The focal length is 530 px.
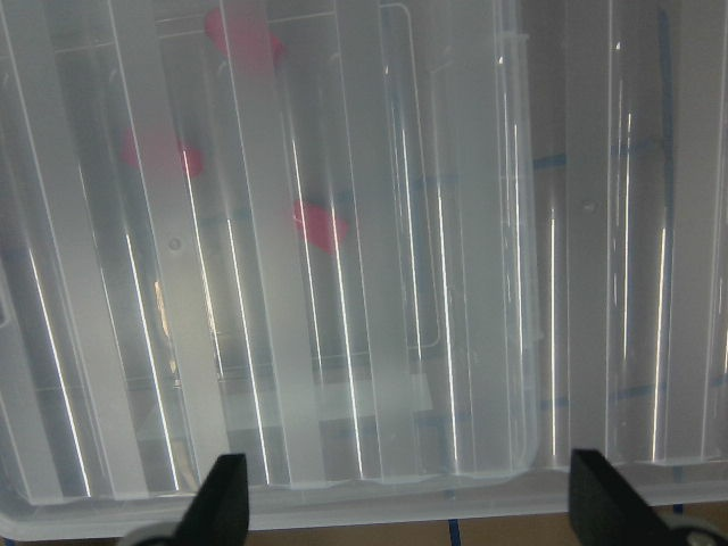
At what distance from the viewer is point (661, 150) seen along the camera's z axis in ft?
1.558

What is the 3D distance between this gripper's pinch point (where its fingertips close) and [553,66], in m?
0.410

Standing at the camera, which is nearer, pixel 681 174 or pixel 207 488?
pixel 207 488

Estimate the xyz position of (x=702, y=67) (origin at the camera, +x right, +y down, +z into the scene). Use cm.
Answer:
(29.1, -17.7, 45.8)

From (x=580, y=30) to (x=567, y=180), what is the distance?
0.421 feet

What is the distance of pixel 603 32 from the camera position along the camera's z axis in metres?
0.453

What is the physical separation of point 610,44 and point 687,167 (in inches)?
5.22

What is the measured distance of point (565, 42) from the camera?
45.5 cm

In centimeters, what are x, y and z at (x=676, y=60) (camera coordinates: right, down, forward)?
(26.7, -18.3, 45.7)

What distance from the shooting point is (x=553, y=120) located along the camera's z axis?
46.9 centimetres

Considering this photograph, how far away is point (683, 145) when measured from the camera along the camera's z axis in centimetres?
47.4

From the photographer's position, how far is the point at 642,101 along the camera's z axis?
1.527ft

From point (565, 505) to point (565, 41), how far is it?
1.219ft

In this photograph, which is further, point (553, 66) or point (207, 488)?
point (553, 66)

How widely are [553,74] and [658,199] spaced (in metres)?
0.152

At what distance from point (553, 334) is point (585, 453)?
1.282 ft

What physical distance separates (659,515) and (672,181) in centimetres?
44.8

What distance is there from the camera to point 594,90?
46.4 cm

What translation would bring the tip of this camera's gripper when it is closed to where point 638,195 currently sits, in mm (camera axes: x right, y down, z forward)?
(236, -129, 325)

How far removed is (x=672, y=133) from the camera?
0.471 metres

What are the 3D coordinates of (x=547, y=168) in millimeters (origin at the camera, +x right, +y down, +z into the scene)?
(161, -92, 479)

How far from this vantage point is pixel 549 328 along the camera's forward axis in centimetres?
51.0

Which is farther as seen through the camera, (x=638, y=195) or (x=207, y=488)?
(x=638, y=195)

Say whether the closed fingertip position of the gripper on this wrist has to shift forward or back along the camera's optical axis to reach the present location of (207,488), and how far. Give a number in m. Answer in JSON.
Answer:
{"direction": "back", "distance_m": 0.036}
